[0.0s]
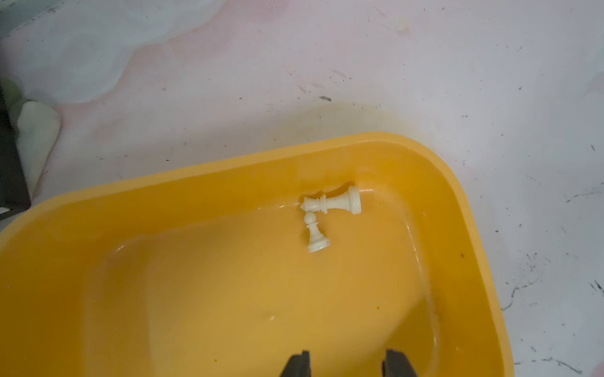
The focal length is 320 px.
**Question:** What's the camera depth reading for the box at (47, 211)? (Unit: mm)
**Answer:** 171 millimetres

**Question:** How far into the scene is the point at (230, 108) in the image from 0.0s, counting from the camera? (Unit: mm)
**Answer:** 251 millimetres

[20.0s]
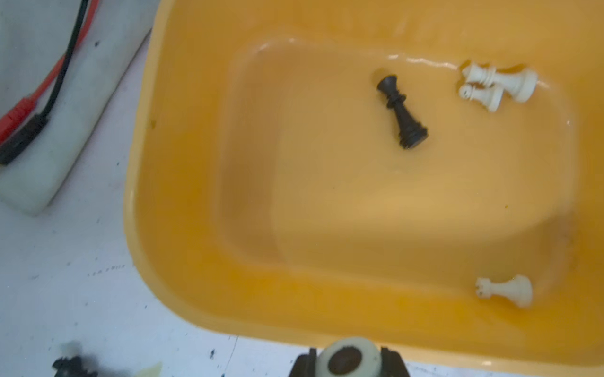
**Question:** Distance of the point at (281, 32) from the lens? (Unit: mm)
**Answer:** 197 millimetres

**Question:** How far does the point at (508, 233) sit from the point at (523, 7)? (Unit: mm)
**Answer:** 118 millimetres

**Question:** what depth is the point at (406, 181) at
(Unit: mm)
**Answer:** 190 millimetres

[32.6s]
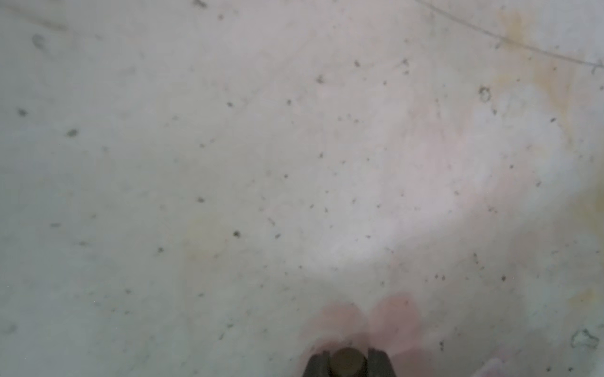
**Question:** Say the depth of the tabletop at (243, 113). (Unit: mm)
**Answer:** 80 millimetres

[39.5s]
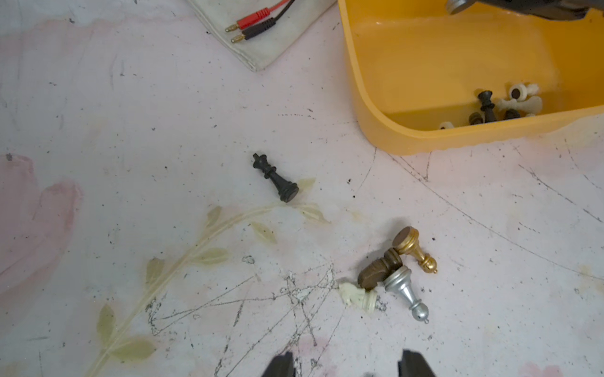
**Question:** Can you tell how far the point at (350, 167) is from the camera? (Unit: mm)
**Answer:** 284 millimetres

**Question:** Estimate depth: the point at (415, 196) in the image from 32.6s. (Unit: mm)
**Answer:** 93 millimetres

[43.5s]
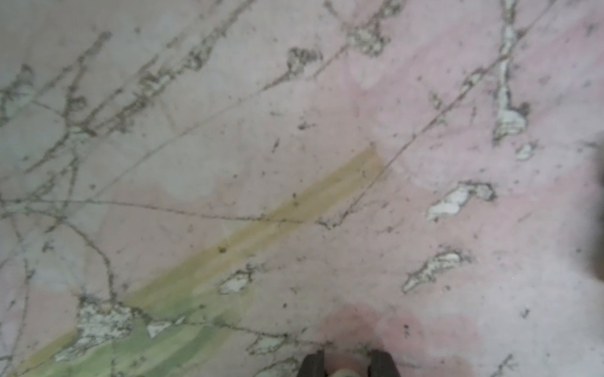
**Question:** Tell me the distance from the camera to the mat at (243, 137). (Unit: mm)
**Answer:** 84 millimetres

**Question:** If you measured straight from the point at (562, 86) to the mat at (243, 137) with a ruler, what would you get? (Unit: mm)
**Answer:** 80 millimetres

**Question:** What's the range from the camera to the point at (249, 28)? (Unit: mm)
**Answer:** 78 millimetres

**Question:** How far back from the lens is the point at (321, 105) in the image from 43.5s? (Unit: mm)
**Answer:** 79 millimetres

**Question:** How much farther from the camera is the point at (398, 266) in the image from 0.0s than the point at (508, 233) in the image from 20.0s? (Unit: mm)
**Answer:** 32 millimetres

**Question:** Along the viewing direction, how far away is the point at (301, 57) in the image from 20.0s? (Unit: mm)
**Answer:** 202 millimetres

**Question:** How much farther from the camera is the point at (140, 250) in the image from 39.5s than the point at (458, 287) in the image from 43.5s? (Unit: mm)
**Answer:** 185 millimetres

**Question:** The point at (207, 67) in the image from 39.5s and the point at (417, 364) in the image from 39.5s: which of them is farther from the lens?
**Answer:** The point at (207, 67) in the image from 39.5s

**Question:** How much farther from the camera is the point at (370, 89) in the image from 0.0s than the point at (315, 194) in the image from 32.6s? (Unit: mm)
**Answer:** 162 millimetres

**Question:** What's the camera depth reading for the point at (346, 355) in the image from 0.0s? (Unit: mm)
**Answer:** 204 millimetres

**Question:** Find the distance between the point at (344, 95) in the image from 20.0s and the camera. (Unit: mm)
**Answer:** 198 millimetres

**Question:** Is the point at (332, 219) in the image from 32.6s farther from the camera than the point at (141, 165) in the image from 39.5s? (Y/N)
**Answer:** N

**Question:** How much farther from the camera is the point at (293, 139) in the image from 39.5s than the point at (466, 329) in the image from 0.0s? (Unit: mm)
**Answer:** 121 millimetres

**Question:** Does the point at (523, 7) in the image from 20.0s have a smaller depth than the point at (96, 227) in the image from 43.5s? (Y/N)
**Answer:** N

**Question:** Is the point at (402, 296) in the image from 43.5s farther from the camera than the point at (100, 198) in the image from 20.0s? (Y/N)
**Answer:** N

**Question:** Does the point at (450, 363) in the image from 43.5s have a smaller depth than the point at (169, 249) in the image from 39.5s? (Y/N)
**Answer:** Y

